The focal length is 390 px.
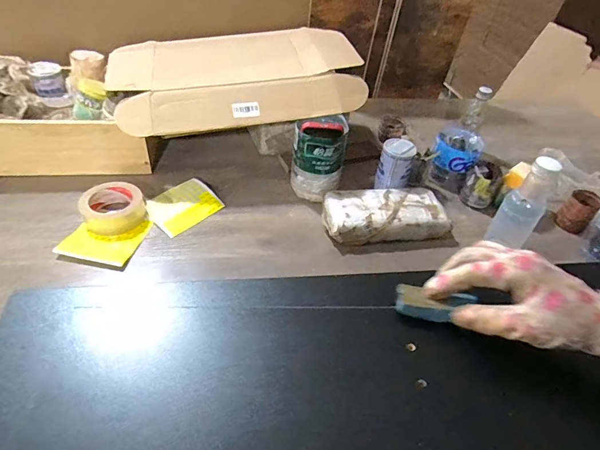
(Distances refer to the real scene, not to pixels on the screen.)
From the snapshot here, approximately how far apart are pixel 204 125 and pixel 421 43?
758mm

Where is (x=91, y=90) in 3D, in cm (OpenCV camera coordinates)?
(-41.5, -26.7, 78.0)

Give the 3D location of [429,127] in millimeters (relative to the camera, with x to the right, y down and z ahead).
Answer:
(361, -271, 1095)

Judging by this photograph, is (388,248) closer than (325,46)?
Yes

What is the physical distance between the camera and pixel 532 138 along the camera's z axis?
4.274 feet

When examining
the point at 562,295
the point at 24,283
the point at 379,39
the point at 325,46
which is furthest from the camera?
the point at 379,39

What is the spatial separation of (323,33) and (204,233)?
592 millimetres

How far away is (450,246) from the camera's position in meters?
0.769

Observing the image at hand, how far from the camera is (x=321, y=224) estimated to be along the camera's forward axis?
0.770 metres

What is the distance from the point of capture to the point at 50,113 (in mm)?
879

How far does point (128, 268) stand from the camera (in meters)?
0.661

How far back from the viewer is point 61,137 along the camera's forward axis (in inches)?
30.73

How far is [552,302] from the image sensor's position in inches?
11.56

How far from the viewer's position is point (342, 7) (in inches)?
42.38

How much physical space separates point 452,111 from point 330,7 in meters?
0.509

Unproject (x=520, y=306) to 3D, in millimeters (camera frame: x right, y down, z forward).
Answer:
(171, 64, 305)

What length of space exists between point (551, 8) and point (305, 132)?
2357 millimetres

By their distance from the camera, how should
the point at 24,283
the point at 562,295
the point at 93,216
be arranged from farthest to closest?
the point at 93,216 > the point at 24,283 > the point at 562,295

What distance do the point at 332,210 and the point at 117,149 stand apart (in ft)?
1.517

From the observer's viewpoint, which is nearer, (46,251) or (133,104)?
(46,251)

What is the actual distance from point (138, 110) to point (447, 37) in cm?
91.9

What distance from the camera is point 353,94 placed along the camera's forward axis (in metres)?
0.816
